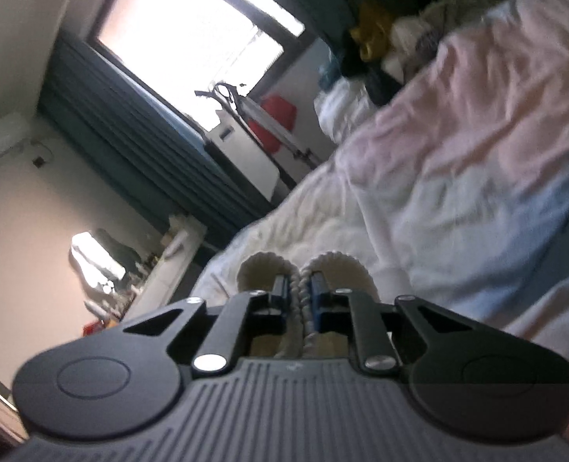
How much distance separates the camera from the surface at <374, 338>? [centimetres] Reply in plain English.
The camera is separated from the surface at <374, 338> by 6.7 centimetres.

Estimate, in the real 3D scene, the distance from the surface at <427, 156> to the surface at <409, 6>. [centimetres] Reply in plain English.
The distance from the surface at <427, 156> to the surface at <409, 6> is 127.8 centimetres.

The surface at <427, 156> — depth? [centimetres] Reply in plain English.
The surface at <427, 156> is at a depth of 34.9 centimetres.

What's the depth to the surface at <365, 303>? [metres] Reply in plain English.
Along the camera's viewing axis, the surface at <365, 303> is 0.087 metres out.

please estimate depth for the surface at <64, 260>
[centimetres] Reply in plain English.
The distance between the lens and the surface at <64, 260> is 156.2 centimetres.

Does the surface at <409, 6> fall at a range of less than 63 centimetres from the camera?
No.

